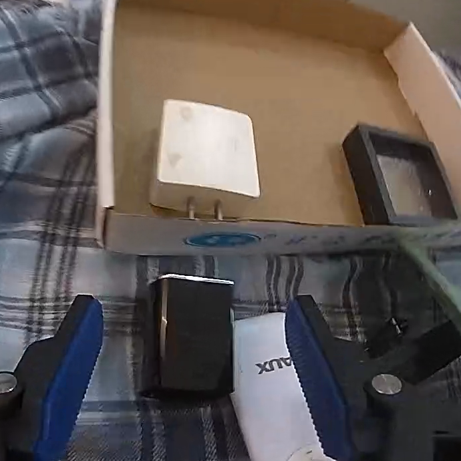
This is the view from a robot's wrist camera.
Input: In image pixels, stepping by dx = x of the white adapter minus x of the white remote moves you which way, right or left?
[1] left [2] right
Output: 1
Input: In a horizontally mirrored copy of this shot, the white adapter sits on which side of the white remote, right or left?
[1] right [2] left
Output: 1
Input: Calling sorted(objects, key=lambda o: o.y) on pixel coordinates with y pointing down, which is first, the white remote or the white adapter?
[1] the white remote [2] the white adapter
Output: 2
